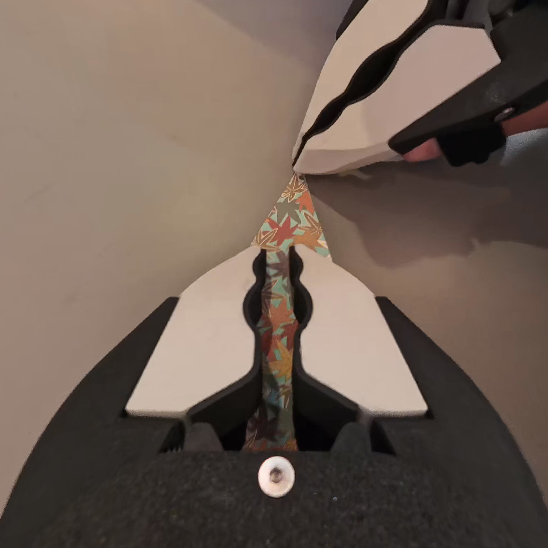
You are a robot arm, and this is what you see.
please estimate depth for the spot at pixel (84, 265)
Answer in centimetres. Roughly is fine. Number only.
15
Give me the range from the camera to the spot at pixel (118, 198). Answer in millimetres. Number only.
158
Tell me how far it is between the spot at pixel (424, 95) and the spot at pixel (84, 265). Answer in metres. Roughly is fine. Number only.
0.17
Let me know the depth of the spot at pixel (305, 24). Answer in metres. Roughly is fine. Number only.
0.18
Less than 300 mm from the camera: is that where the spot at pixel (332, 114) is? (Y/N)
Y.
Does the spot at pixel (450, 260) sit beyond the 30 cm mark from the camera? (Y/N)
N.
